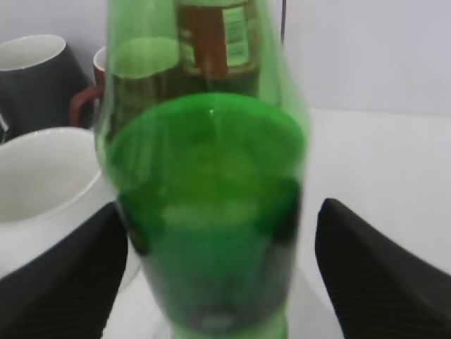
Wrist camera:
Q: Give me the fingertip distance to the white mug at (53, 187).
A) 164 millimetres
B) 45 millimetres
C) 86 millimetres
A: A
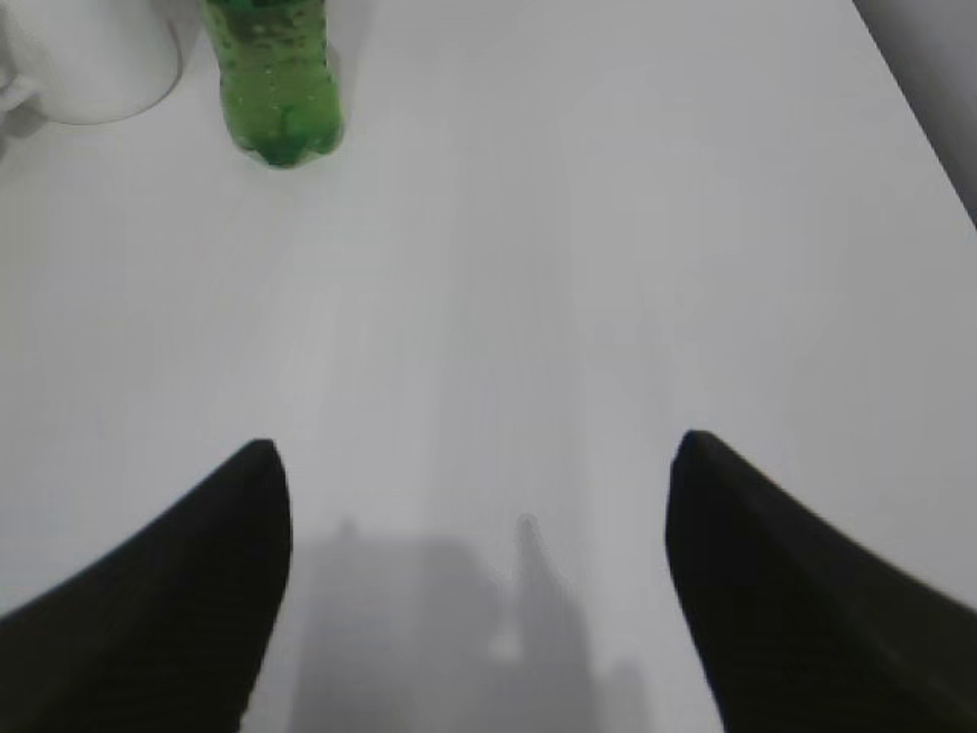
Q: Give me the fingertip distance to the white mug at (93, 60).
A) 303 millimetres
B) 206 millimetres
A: A
